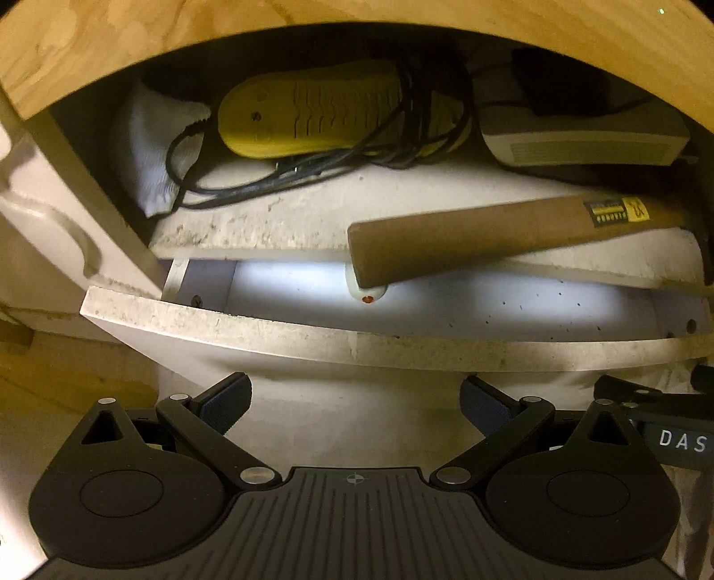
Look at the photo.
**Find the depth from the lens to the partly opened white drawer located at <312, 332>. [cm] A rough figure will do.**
The camera is 13 cm from the partly opened white drawer located at <312, 332>.

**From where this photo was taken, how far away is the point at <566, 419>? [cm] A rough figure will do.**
8 cm from the camera.

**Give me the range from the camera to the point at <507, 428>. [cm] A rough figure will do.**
8 cm.

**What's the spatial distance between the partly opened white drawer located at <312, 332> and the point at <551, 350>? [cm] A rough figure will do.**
They're about 10 cm apart.

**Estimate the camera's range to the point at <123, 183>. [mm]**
Depth: 152 mm.

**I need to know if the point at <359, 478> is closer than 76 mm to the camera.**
yes

